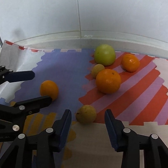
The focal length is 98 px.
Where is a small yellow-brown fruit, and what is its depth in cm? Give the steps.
Position in the image: (86, 114)
Edges: (80, 123), (92, 106)
Apparent span = sqrt((92 - 80)^2 + (123 - 106)^2) = 21 px
Real span: about 2.7 cm
Depth = focal length * real span / apparent span = 98 * 2.7 / 21 = 12.6 cm
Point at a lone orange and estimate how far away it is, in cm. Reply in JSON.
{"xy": [49, 89], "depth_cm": 14.3}
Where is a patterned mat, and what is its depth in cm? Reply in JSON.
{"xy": [134, 97], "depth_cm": 15.4}
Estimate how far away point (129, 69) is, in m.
0.186
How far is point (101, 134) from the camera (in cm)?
11.7
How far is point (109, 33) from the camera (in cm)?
22.5
